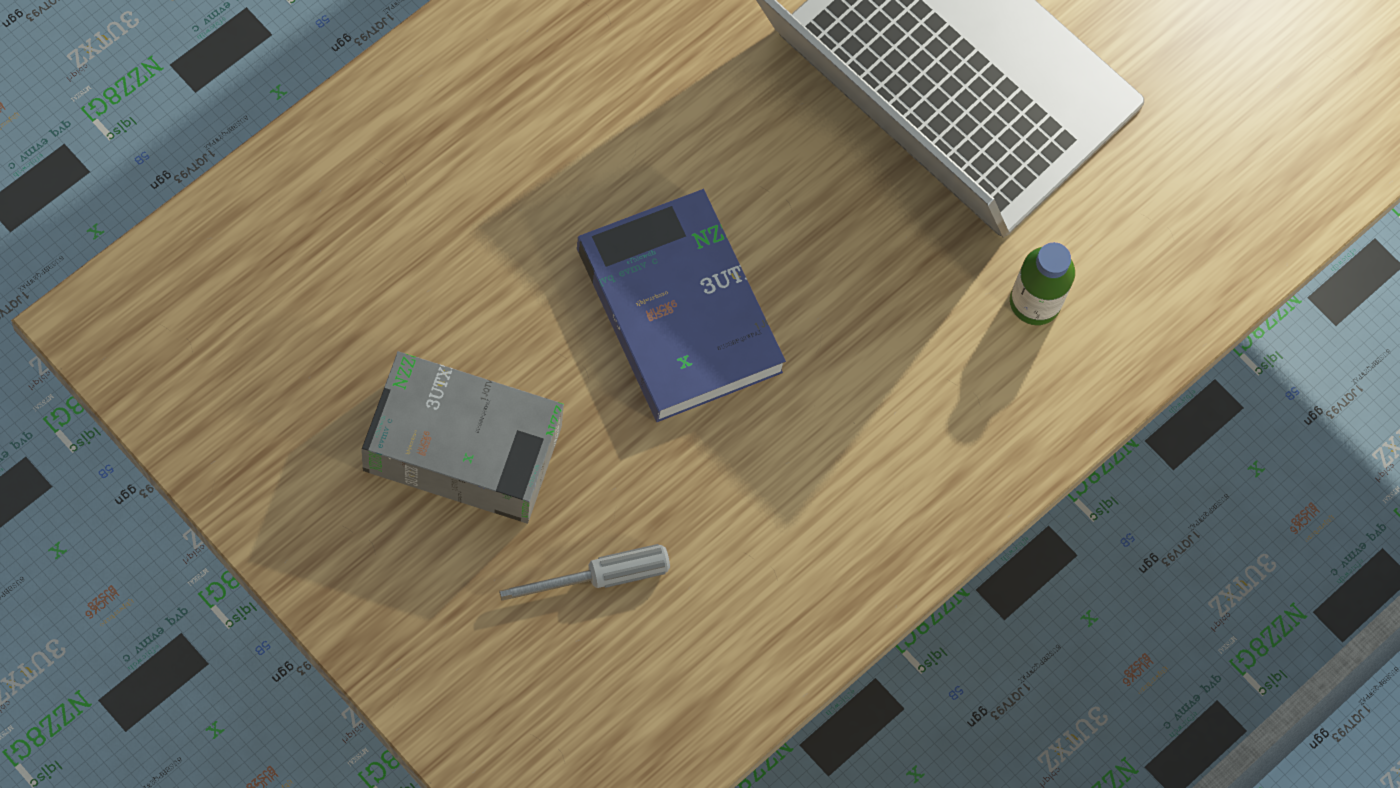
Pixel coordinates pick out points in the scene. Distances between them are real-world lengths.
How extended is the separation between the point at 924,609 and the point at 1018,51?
22.34 inches

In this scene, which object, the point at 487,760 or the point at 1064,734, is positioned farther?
the point at 1064,734

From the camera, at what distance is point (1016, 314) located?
3184mm

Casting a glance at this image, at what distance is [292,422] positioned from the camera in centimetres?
309.9

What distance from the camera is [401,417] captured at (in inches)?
119.74

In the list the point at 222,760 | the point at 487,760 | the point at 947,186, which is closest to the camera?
the point at 487,760

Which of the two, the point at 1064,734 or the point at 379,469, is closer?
the point at 379,469

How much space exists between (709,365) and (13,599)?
95.0 cm

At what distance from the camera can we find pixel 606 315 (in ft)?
10.36

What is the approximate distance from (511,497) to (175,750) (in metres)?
0.75

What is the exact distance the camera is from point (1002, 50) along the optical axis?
3.27m

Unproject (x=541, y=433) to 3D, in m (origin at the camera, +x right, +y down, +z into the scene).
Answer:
(-0.142, 0.035, 3.046)

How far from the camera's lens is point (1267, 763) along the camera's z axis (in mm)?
3310

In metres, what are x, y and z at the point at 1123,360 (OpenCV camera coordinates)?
(0.396, -0.031, 3.179)

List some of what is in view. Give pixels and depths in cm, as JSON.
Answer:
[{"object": "book", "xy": [680, 305], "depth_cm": 313.3}, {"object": "laptop", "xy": [969, 90], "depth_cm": 325.2}]

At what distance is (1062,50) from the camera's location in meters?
3.27

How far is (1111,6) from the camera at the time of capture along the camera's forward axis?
330.8cm

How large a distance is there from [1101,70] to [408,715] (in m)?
0.92
